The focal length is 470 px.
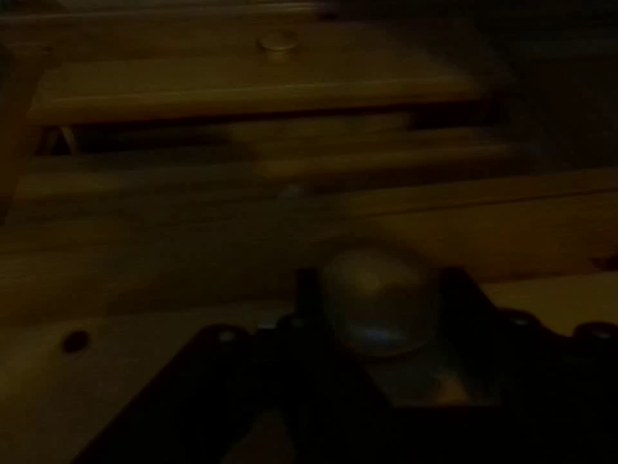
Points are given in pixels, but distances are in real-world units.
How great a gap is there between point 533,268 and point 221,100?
0.38 meters

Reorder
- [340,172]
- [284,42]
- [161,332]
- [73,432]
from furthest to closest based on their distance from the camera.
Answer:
1. [284,42]
2. [340,172]
3. [161,332]
4. [73,432]

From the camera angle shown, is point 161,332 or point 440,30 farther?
point 440,30

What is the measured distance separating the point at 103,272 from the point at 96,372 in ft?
0.14

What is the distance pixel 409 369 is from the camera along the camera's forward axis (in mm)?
170

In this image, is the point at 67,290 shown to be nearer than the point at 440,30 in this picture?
Yes

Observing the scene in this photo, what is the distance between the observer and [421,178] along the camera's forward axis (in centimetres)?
46.3

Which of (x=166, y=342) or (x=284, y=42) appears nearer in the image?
(x=166, y=342)

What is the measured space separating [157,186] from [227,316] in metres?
0.28

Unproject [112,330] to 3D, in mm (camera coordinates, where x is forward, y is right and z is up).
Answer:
(187, -79, -39)

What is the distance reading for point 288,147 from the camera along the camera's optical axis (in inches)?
19.56

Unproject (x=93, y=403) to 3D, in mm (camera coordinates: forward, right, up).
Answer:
(165, -76, -61)

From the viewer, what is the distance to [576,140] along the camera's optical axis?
20.90 inches

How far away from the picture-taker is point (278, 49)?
0.56m

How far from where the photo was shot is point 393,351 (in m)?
0.17

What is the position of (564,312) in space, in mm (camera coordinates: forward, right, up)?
(194, 103, -33)

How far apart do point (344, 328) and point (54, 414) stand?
0.347 ft

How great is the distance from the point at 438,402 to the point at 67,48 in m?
0.60

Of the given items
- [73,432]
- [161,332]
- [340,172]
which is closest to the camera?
[73,432]

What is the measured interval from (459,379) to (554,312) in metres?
0.06

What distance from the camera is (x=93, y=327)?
18.8 cm

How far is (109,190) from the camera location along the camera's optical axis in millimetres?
438

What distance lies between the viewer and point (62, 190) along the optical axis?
0.44m
